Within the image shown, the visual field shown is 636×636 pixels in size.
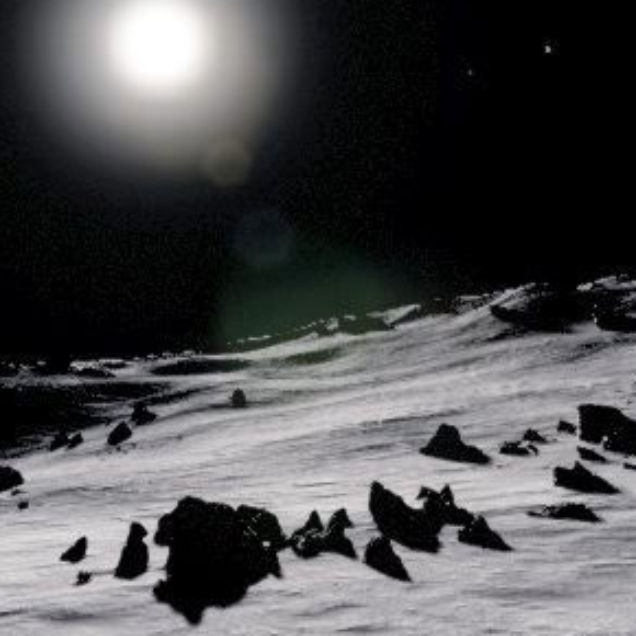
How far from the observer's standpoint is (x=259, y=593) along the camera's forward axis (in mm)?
10926

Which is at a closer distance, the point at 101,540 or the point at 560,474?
the point at 101,540

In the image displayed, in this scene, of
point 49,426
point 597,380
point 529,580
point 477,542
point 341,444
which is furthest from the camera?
point 49,426

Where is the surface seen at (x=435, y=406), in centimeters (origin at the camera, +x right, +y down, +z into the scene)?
(712, 528, 4763)

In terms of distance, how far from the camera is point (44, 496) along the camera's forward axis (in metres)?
31.6

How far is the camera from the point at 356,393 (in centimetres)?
7176

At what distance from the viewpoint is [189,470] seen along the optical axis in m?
34.8

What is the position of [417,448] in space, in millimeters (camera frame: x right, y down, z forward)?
(4001, 5301, 32125)

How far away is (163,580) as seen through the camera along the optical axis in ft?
36.7

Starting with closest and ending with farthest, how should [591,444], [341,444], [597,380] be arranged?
[591,444] → [341,444] → [597,380]

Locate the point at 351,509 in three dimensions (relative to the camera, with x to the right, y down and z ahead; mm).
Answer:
(699, 4705, 19186)

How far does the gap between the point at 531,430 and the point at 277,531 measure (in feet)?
58.8

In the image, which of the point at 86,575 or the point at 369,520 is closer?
the point at 86,575

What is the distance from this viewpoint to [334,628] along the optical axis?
30.1 ft

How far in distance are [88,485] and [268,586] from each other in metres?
25.1

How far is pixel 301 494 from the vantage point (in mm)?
23425

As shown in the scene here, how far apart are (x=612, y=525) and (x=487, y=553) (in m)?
3.33

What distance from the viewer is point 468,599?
10.3 meters

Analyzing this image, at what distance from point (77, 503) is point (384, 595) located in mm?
20302

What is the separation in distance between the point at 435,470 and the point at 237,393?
53.3 metres

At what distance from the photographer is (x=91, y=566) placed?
13.9m

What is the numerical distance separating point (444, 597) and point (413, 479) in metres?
14.0

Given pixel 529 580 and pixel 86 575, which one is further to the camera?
pixel 86 575
